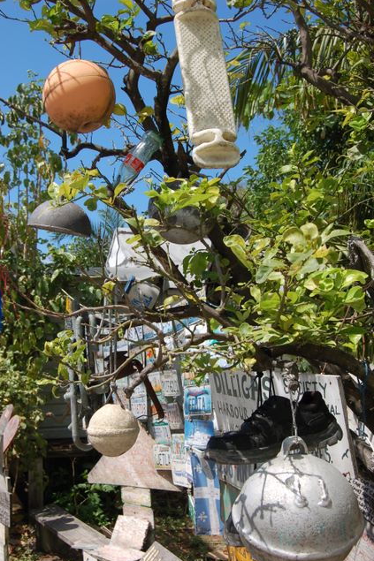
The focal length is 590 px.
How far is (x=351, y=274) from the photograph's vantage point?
5.89 feet

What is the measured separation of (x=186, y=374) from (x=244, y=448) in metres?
2.70

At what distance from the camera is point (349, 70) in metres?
4.57

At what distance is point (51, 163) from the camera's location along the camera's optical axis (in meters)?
6.18

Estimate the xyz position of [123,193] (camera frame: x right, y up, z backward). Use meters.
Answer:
(-0.26, 0.36, -2.45)

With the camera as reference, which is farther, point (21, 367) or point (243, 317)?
point (21, 367)

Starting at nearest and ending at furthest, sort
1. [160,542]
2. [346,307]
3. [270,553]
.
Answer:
[270,553]
[346,307]
[160,542]

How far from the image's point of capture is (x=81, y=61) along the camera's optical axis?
2503mm

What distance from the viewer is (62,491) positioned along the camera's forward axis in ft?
22.8

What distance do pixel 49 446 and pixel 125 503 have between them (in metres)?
2.26

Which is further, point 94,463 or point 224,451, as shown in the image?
point 94,463

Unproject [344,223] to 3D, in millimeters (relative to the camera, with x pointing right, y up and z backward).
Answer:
(1255, 458, -4714)

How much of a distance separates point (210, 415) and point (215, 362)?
7.34 ft

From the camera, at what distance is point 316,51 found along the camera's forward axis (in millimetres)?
4997

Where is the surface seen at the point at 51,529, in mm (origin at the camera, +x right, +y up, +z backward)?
(-1305, -2405, -5706)

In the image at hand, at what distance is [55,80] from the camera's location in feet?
8.02

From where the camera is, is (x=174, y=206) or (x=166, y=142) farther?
(x=166, y=142)

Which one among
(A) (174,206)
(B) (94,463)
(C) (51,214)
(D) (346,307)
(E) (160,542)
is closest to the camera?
(A) (174,206)

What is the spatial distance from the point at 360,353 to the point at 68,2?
8.44ft

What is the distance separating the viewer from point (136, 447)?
5.24 meters

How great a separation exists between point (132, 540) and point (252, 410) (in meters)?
2.10

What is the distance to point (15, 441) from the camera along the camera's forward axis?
6024 mm

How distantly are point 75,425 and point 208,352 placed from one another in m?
1.68
